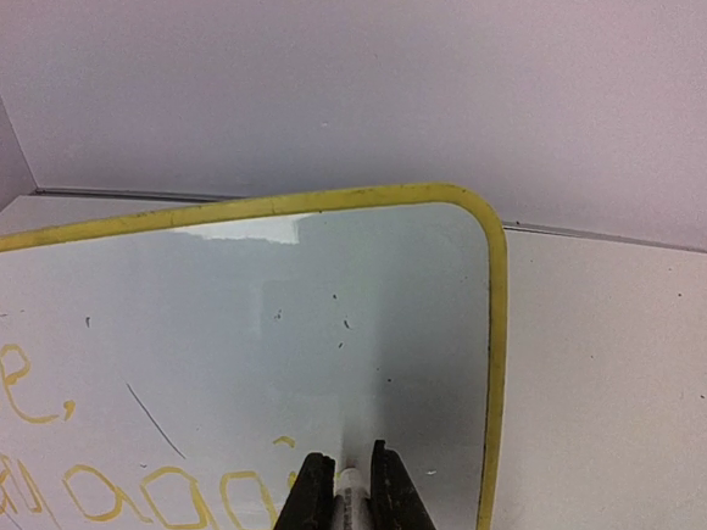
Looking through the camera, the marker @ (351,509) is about 3.1 inches away.
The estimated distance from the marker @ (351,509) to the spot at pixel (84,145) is 27.0 inches.
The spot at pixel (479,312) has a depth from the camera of 4.9 inches.
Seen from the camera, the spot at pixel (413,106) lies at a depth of 16.2 inches.
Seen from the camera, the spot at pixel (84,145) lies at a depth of 21.9 inches.
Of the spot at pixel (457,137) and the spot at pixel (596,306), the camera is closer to the spot at pixel (596,306).
